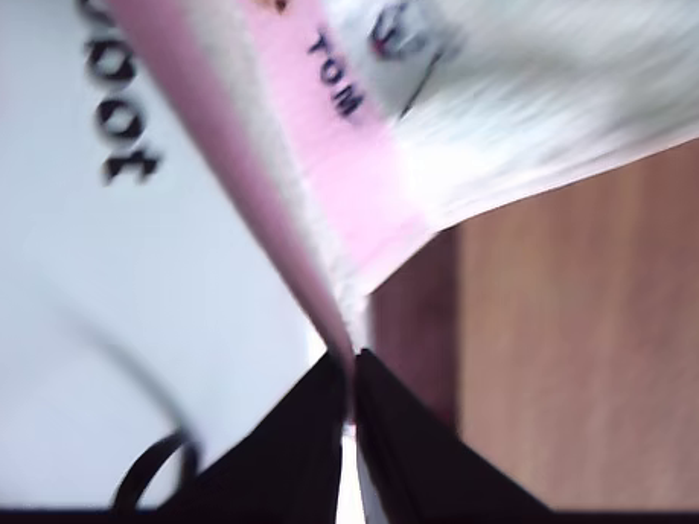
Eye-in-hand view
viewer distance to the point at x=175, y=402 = 0.251 meters
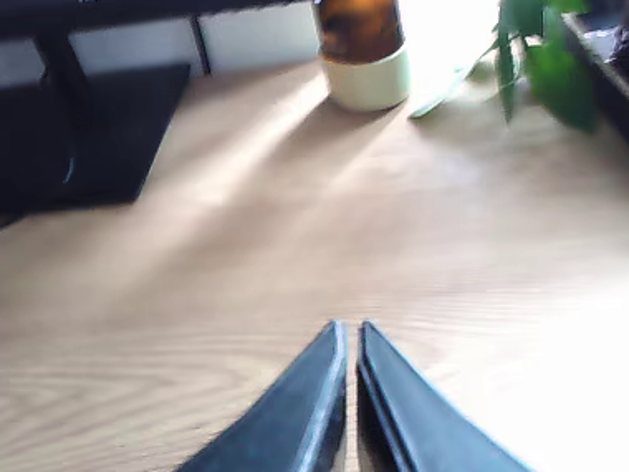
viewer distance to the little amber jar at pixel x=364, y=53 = 0.493 meters
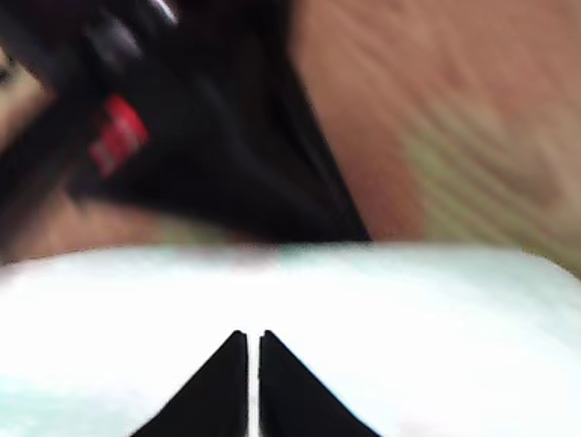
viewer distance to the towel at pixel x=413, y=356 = 0.187 meters
